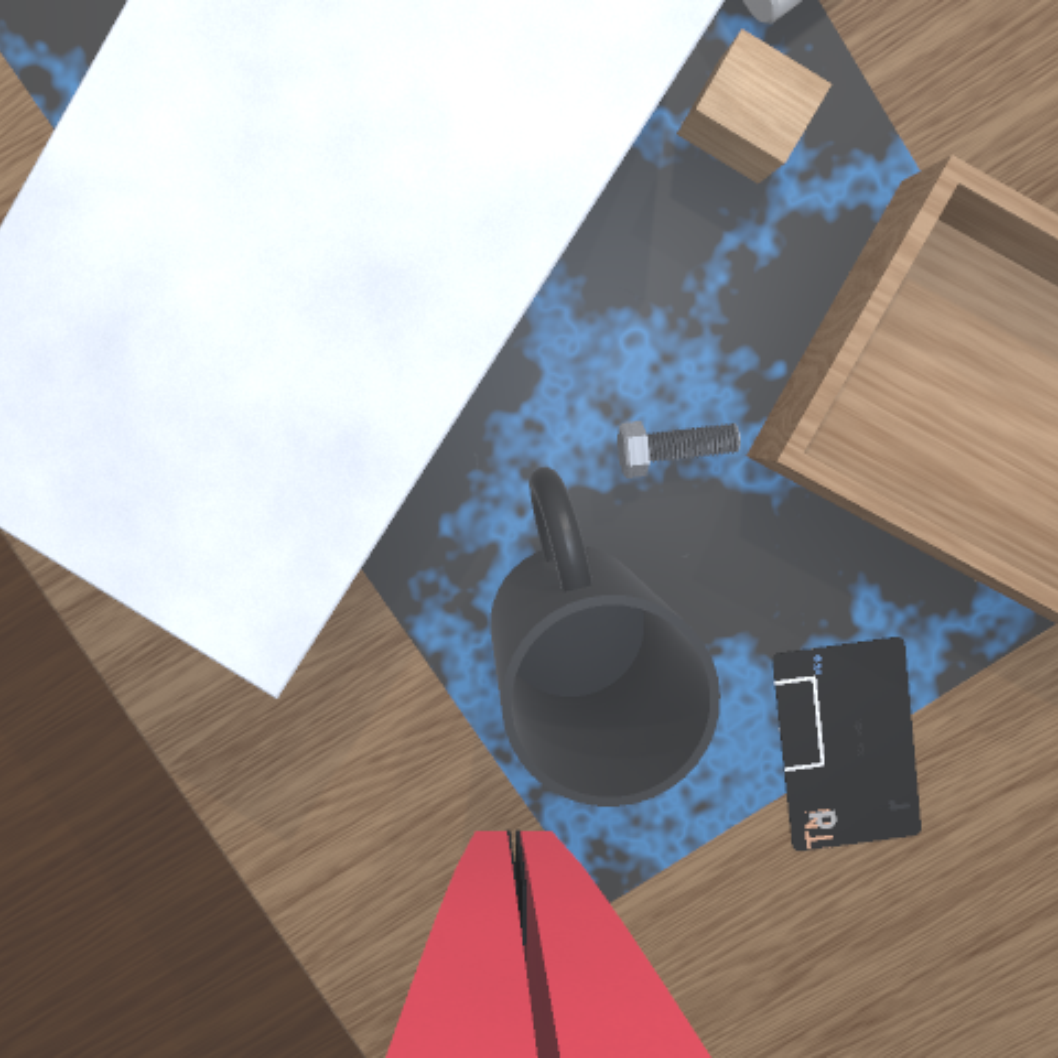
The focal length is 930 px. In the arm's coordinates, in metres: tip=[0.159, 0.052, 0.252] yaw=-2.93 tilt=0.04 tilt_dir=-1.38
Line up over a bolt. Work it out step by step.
Bolt: pixel (671, 444)
Where the gripper would land: (483, 616)
Error right in the picture: about 0.071 m
Error up in the picture: about 0.071 m
Picture right, in the arm's axes = (cos(yaw), sin(yaw)) = (cos(-2.93), sin(-2.93)) = (-0.978, -0.210)
Picture up, in the arm's axes = (-sin(yaw), cos(yaw)) = (0.210, -0.978)
Move = error right * picture right + error up * picture up = 0.071 * (-0.978, -0.210) + 0.071 * (0.210, -0.978) = (-0.055, -0.084) m
Target = tip + move = (0.159, 0.052) + (-0.055, -0.084) = (0.104, -0.032) m
Distance to move = sqrt((-0.055)^2 + (-0.084)^2) = 0.100 m
Lined up already (within 0.02 m)? 0.100 >= 0.02, so no
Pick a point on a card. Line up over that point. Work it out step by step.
Card: pixel (847, 743)
Where the gripper would land: (483, 616)
Error right in the picture: about 0.150 m
Error up in the picture: about -0.053 m
Picture right, in the arm's axes = (cos(yaw), sin(yaw)) = (cos(-2.93), sin(-2.93)) = (-0.978, -0.210)
Picture up, in the arm's axes = (-sin(yaw), cos(yaw)) = (0.210, -0.978)
Move = error right * picture right + error up * picture up = 0.150 * (-0.978, -0.210) + (-0.053) * (0.210, -0.978) = (-0.158, 0.020) m
Target = tip + move = (0.159, 0.052) + (-0.158, 0.020) = (0.001, 0.072) m
Distance to move = sqrt((-0.158)^2 + 0.020^2) = 0.159 m
Lined up already (within 0.02 m)? 0.159 >= 0.02, so no
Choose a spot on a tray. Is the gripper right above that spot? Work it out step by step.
Tray: pixel (992, 402)
Where the gripper would land: (483, 616)
Error right in the picture: about 0.200 m
Error up in the picture: about 0.087 m
Picture right, in the arm's axes = (cos(yaw), sin(yaw)) = (cos(-2.93), sin(-2.93)) = (-0.978, -0.210)
Picture up, in the arm's axes = (-sin(yaw), cos(yaw)) = (0.210, -0.978)
Move = error right * picture right + error up * picture up = 0.200 * (-0.978, -0.210) + 0.087 * (0.210, -0.978) = (-0.177, -0.127) m
Target = tip + move = (0.159, 0.052) + (-0.177, -0.127) = (-0.018, -0.075) m
Distance to move = sqrt((-0.177)^2 + (-0.127)^2) = 0.218 m
Lined up (within 0.02 m)? 0.218 >= 0.02, so no
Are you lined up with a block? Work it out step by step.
Block: pixel (752, 106)
Where the gripper would land: (483, 616)
Error right in the picture: about 0.093 m
Error up in the picture: about 0.189 m
Picture right, in the arm's axes = (cos(yaw), sin(yaw)) = (cos(-2.93), sin(-2.93)) = (-0.978, -0.210)
Picture up, in the arm's axes = (-sin(yaw), cos(yaw)) = (0.210, -0.978)
Move = error right * picture right + error up * picture up = 0.093 * (-0.978, -0.210) + 0.189 * (0.210, -0.978) = (-0.051, -0.204) m
Target = tip + move = (0.159, 0.052) + (-0.051, -0.204) = (0.108, -0.152) m
Distance to move = sqrt((-0.051)^2 + (-0.204)^2) = 0.210 m
Lined up (within 0.02 m)? 0.210 >= 0.02, so no
